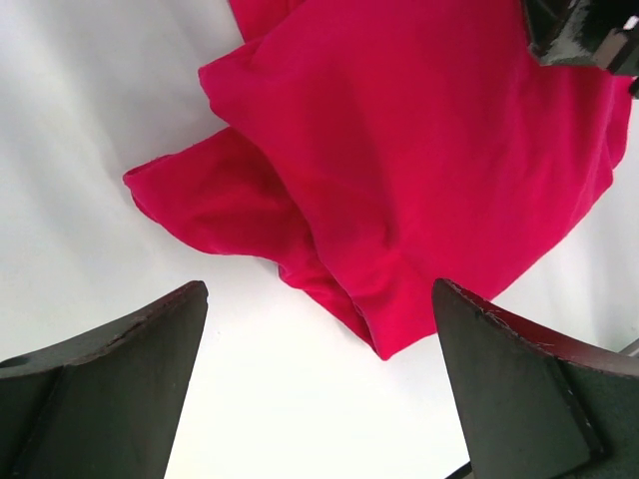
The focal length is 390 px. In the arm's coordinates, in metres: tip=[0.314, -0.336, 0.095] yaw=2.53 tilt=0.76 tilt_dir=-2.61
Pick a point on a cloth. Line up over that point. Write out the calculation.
Cloth: at (404, 99)
Spot straight below the gripper: (279, 257)
Error right in the image ~ 0.050 m
Error up in the image ~ 0.074 m
Image right, in the arm's axes = (cos(yaw), sin(yaw)) = (cos(2.53), sin(2.53)) = (-0.819, 0.574)
Image up, in the arm's axes = (-sin(yaw), cos(yaw)) = (-0.574, -0.819)
Move = error right * image right + error up * image up = 0.050 * (-0.819, 0.574) + 0.074 * (-0.574, -0.819) = (-0.083, -0.032) m
Target = tip + move = (0.314, -0.336) + (-0.083, -0.032) = (0.231, -0.368) m
Distance to move = sqrt((-0.083)**2 + (-0.032)**2) = 0.089 m
Lined up already (within 0.02 m)? 0.089 >= 0.02, so no
